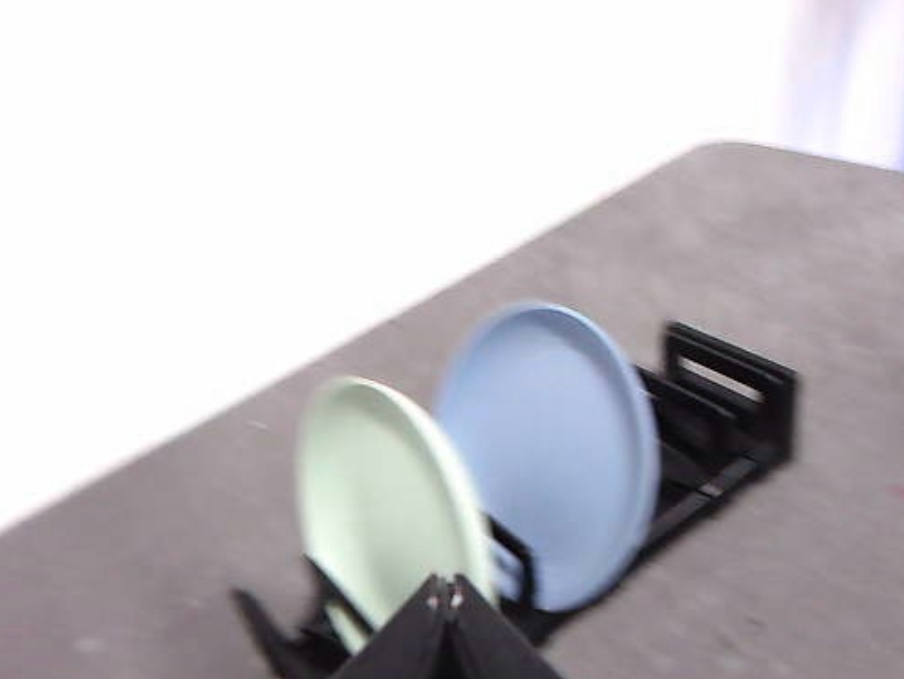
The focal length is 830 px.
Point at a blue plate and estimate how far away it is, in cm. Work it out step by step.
Location: (544, 407)
Opposite edges: (496, 317), (626, 565)
Size in the image = √((626 − 496)² + (565 − 317)²) = 280 px
Physical size ≈ 18.8 cm
Distance = focal length × physical size ÷ size in the image = 830 × 18.8 ÷ 280 = 55.7 cm
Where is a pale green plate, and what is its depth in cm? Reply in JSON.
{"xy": [388, 507], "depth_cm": 52.6}
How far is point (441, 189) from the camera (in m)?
0.90
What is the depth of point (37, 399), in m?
0.73
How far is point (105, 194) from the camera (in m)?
0.70
